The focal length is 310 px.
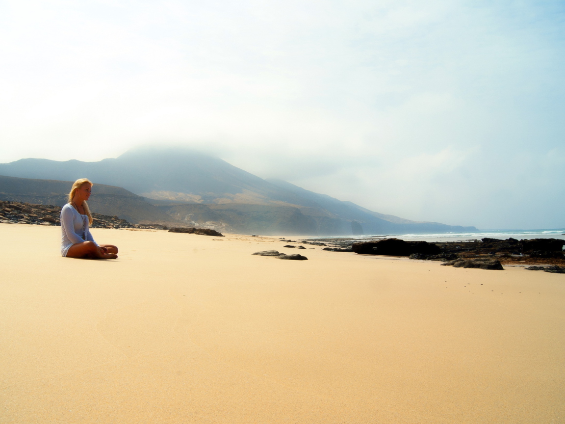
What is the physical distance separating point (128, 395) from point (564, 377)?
6.32ft

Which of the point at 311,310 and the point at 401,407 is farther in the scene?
the point at 311,310

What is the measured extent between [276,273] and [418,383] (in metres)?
2.99

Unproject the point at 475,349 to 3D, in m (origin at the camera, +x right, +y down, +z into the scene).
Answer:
(1.10, 0.78, 1.75)

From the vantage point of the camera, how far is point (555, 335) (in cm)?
207

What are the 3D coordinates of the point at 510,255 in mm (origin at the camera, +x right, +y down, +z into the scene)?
(9599, 1825, 12938)

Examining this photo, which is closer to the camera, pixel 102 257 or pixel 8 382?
pixel 8 382

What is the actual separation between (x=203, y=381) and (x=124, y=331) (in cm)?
67

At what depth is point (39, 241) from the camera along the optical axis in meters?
6.07

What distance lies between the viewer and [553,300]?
3.30 metres

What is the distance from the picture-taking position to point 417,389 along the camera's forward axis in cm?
129

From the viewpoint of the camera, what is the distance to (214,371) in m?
1.32

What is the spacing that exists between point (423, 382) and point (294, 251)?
384 inches

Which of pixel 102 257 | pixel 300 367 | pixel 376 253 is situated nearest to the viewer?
pixel 300 367

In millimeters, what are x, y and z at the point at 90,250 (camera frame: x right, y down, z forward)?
(-2637, 522, 4227)

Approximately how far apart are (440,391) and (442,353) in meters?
0.45

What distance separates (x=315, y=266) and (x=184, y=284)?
2964 millimetres

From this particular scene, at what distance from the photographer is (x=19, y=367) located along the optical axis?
1188mm

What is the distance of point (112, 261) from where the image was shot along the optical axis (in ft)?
13.5

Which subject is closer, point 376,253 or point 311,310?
point 311,310

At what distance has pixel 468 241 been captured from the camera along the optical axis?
29.5 metres

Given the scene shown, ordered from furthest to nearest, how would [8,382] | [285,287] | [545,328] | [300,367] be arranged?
[285,287] > [545,328] > [300,367] > [8,382]

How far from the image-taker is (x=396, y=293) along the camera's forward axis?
3.29m
